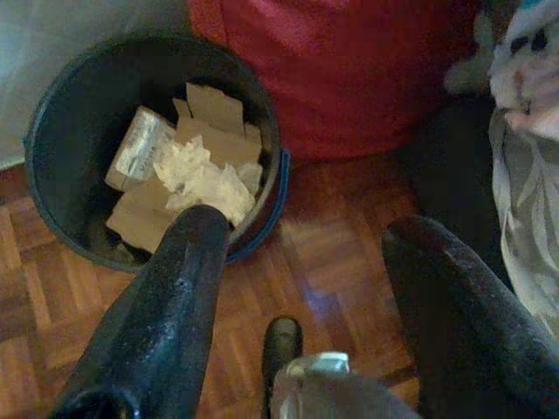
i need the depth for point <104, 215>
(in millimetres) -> 471
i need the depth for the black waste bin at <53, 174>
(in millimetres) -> 408
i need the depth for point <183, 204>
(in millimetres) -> 473
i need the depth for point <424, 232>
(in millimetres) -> 85
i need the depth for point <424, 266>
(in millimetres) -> 80
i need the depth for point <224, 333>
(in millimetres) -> 620
